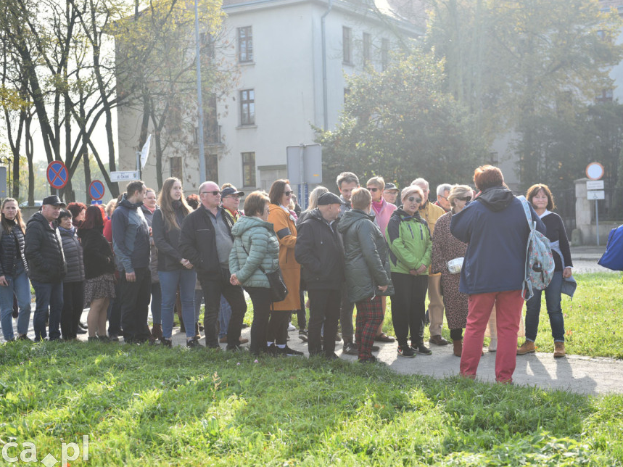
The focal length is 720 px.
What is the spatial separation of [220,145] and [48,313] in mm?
33948

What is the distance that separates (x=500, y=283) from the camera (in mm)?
6405

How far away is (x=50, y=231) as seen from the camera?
30.9 feet

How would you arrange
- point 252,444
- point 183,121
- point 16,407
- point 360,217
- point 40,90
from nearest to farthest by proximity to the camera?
point 252,444
point 16,407
point 360,217
point 40,90
point 183,121

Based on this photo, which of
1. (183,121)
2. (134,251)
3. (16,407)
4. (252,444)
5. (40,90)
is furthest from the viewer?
(183,121)

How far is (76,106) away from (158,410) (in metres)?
30.0

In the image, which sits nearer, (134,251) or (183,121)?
(134,251)

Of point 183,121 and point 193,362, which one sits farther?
point 183,121

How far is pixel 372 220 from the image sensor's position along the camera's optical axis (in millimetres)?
8166

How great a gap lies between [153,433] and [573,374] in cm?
432

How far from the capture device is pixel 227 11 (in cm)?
4206

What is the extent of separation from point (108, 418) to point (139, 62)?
28655 mm

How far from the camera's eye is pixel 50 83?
3076cm

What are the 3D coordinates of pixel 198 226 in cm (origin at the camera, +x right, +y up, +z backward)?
(-135, 8, -861)

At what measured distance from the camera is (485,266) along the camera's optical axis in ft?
21.1

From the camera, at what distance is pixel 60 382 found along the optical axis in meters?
7.10

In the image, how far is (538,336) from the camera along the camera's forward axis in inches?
372

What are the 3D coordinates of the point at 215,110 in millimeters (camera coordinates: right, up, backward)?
(-5780, 7367, -43407)

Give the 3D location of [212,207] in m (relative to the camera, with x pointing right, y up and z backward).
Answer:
(-1.19, 0.32, -8.77)

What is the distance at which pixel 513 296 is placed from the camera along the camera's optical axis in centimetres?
653

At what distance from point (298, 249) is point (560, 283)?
310 centimetres

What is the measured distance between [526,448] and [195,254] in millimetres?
4834

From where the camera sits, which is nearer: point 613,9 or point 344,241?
point 344,241
